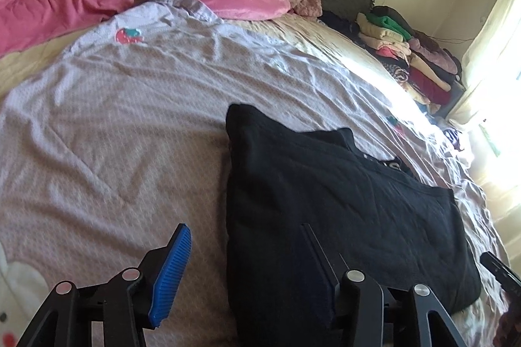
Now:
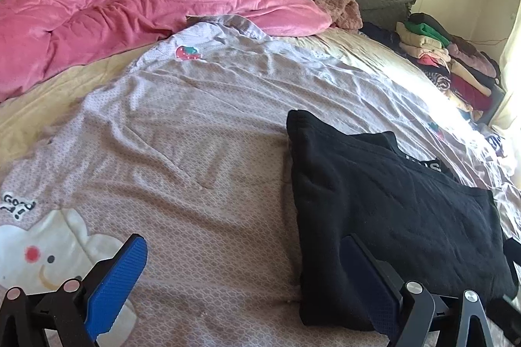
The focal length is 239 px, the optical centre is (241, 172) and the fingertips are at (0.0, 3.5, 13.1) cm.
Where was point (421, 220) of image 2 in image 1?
[381, 232]
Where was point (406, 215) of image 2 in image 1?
[365, 227]
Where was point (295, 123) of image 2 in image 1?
[236, 120]
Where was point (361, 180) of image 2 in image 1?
[313, 188]
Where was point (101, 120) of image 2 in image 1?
[22, 119]
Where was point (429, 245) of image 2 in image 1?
[391, 260]
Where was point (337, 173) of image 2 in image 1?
[284, 181]
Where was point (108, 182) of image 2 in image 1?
[25, 197]
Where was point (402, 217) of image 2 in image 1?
[361, 230]
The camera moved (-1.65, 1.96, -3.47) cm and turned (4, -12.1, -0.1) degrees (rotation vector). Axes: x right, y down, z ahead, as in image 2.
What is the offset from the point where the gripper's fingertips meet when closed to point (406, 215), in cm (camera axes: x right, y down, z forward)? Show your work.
Same point in image 1: (365, 227)
Lens distortion: noticeable, but triangulation still works here
With the camera's turn undone = (365, 227) rotated by (-4, 12.1, 0.1) degrees = (442, 255)
Disparity in y = 255 - 215 = 40 px
Pixels from centre = 255 - 172 = 83 px
Depth = (focal length · move down - pixels from centre · move ahead) / disparity = (239 · 1.96 - 83 · (-3.47)) / 40 = (468.44 - (-288.01)) / 40 = 756.45 / 40 = 18.9 cm
Right of the camera ≈ 16.0 cm
Down from the camera ≈ 4.2 cm
From the fingertips = (right, down, depth) - fingertips = (16.0, 4.2, 18.9) - (0.0, 3.5, 13.1) = (16.0, 0.7, 5.8) cm
Between the fingers? no
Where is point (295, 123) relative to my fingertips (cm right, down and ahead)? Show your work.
Same point in image 1: (236, 120)
Lens distortion: small
With the camera's turn undone = (236, 120) rotated by (-4, 12.1, 0.1) degrees = (287, 137)
Disparity in y = 137 - 123 = 14 px
Pixels from centre = 137 - 172 = -35 px
Depth = (focal length · move down - pixels from centre · move ahead) / disparity = (239 · 1.96 - (-35) · (-3.47)) / 14 = (468.44 - 121.45) / 14 = 346.99 / 14 = 24.8 cm
Right of the camera ≈ 5.7 cm
Down from the camera ≈ -5.3 cm
From the fingertips = (right, down, depth) - fingertips = (5.7, -5.3, 24.8) - (0.0, 3.5, 13.1) = (5.7, -8.8, 11.7) cm
Between the fingers? no
